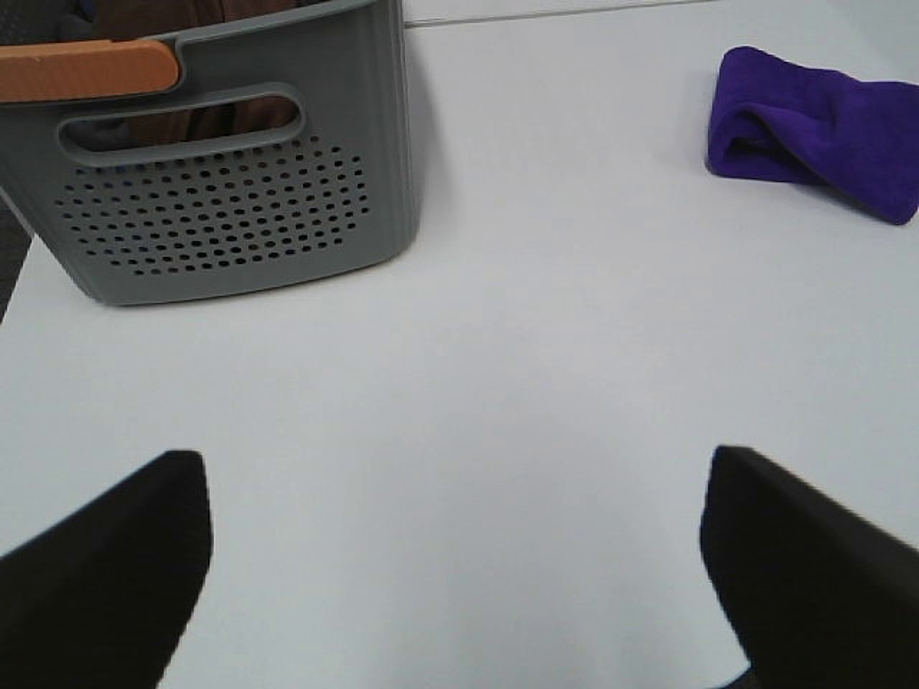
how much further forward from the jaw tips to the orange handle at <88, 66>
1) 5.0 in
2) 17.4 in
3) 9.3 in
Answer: 3
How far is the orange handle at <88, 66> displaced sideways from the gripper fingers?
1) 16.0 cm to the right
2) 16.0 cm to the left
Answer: 2
